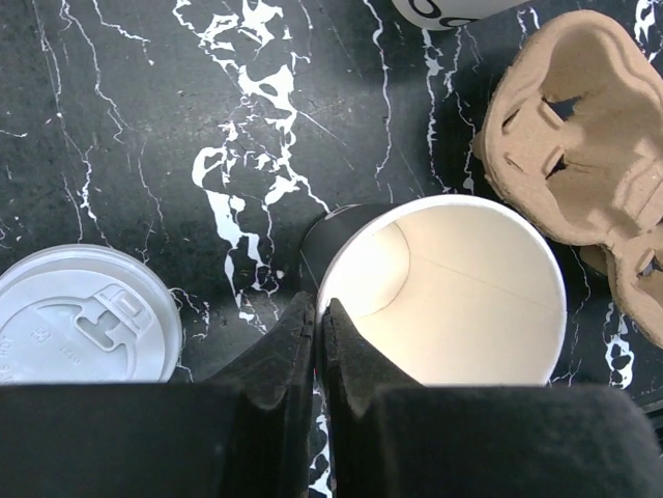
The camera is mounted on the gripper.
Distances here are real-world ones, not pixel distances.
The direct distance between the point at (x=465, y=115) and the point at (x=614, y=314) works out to 18.2 centimeters.
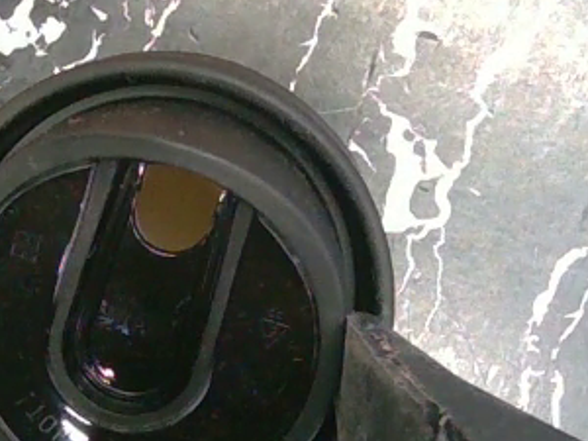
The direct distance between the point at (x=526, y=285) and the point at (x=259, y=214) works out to 15.7 centimeters.
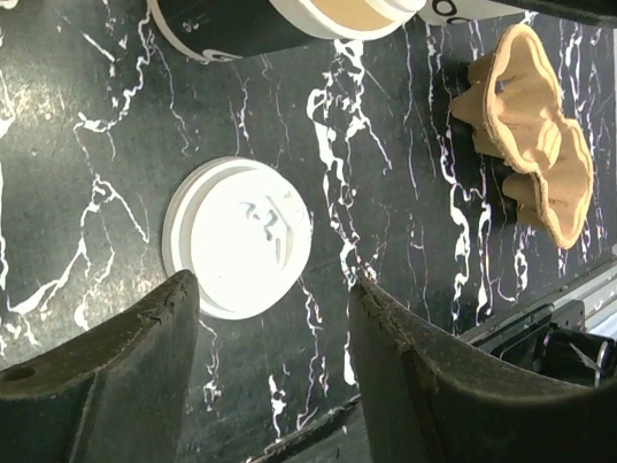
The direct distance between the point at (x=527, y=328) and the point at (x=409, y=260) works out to 21.6 centimeters.
